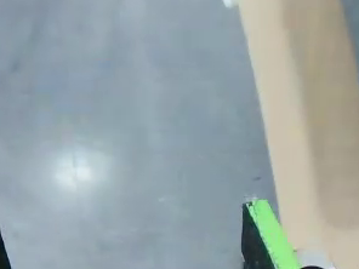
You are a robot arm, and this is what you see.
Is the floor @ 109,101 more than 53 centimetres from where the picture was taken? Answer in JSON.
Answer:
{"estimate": true}
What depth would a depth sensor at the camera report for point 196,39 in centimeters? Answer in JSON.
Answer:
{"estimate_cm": 122}
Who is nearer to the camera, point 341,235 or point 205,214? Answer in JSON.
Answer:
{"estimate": "point 341,235"}
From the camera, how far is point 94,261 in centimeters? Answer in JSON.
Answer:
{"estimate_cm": 130}
